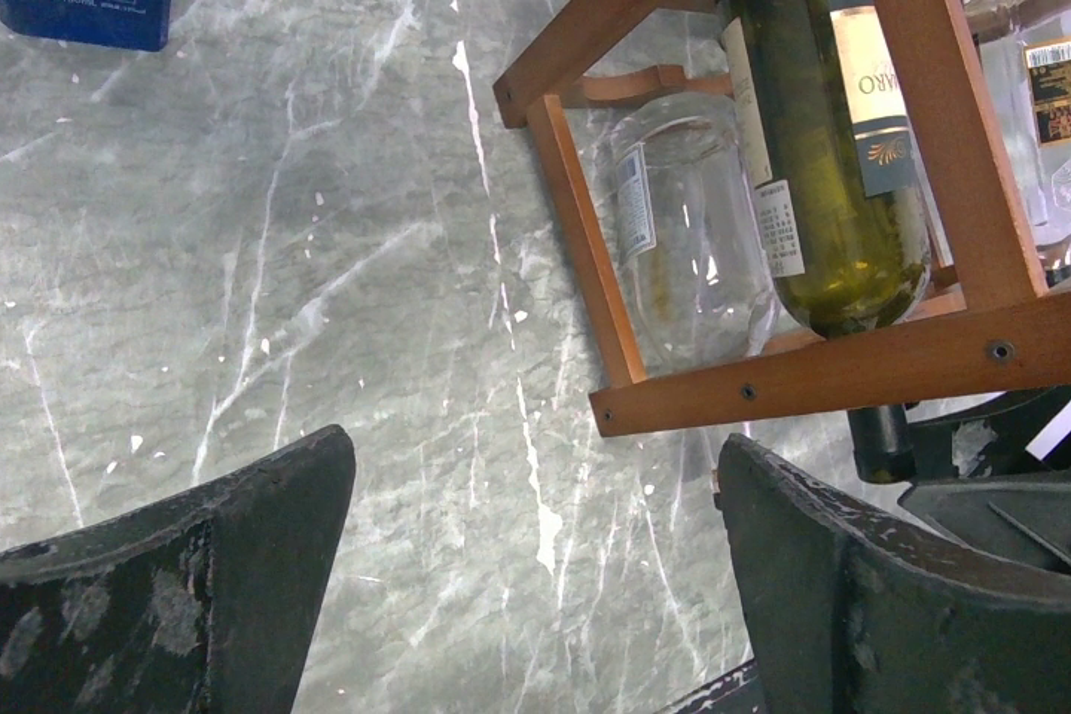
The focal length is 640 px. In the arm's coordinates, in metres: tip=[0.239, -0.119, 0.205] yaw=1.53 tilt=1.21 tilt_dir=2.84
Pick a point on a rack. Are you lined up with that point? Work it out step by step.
Rack: pixel (994, 335)
Spot straight below the gripper: (314, 475)
Gap right in the image ≈ 0.163 m
Gap up in the image ≈ 0.044 m
Image right, in the arm's axes = (cos(yaw), sin(yaw)) = (cos(1.53), sin(1.53)) = (0.041, 0.999)
Image up, in the arm's axes = (-sin(yaw), cos(yaw)) = (-0.999, 0.041)
Move = gap right · image right + gap up · image up = 0.163 · (0.041, 0.999) + 0.044 · (-0.999, 0.041) = (-0.037, 0.165) m
New position = tip + move = (0.239, -0.119) + (-0.037, 0.165) = (0.202, 0.046) m
Length of the move = √((-0.037)² + 0.165²) = 0.169 m
Lined up (within 0.02 m)? 0.169 ≥ 0.02, so no
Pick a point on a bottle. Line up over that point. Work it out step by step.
Bottle: pixel (695, 283)
Spot straight below the gripper: (314, 475)
Gap right in the image ≈ 0.214 m
Gap up in the image ≈ 0.131 m
Image right, in the arm's axes = (cos(yaw), sin(yaw)) = (cos(1.53), sin(1.53)) = (0.041, 0.999)
Image up, in the arm's axes = (-sin(yaw), cos(yaw)) = (-0.999, 0.041)
Move = gap right · image right + gap up · image up = 0.214 · (0.041, 0.999) + 0.131 · (-0.999, 0.041) = (-0.122, 0.219) m
New position = tip + move = (0.239, -0.119) + (-0.122, 0.219) = (0.117, 0.100) m
Length of the move = √((-0.122)² + 0.219²) = 0.251 m
Lined up already (within 0.02 m)? 0.251 ≥ 0.02, so no
